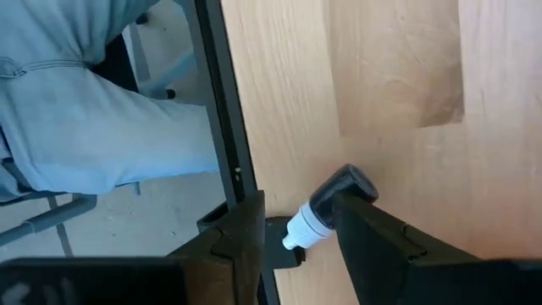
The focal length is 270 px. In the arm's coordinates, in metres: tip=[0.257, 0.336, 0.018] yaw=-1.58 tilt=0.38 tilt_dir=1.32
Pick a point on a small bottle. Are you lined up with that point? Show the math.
Small bottle: at (326, 210)
Where the gripper would land: (305, 189)
Error right in the picture ≈ 0.012 m
Error up in the picture ≈ -0.001 m
Picture right, in the arm's axes = (cos(yaw), sin(yaw)) = (cos(-1.58), sin(-1.58)) = (-0.009, -1.000)
Picture up, in the arm's axes = (-sin(yaw), cos(yaw)) = (1.000, -0.009)
Move = error right × picture right + error up × picture up = 0.012 × (-0.009, -1.000) + (-0.001) × (1.000, -0.009) = (-0.001, -0.012) m
Goal = tip + move = (0.257, 0.336) + (-0.001, -0.012) = (0.256, 0.324) m
Length of the move = √((-0.001)² + (-0.012)²) = 0.012 m
Lined up (within 0.02 m)? 0.012 < 0.02, so yes
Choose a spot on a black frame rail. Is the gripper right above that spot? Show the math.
Black frame rail: at (225, 127)
Where the gripper would land: (305, 189)
Error right in the picture ≈ -0.037 m
Error up in the picture ≈ 0.026 m
Picture right, in the arm's axes = (cos(yaw), sin(yaw)) = (cos(-1.58), sin(-1.58)) = (-0.009, -1.000)
Picture up, in the arm's axes = (-sin(yaw), cos(yaw)) = (1.000, -0.009)
Move = error right × picture right + error up × picture up = -0.037 × (-0.009, -1.000) + 0.026 × (1.000, -0.009) = (0.026, 0.037) m
Goal = tip + move = (0.257, 0.336) + (0.026, 0.037) = (0.283, 0.373) m
Length of the move = √(0.026² + 0.037²) = 0.045 m
Lined up (within 0.02 m)? 0.045 ≥ 0.02, so no
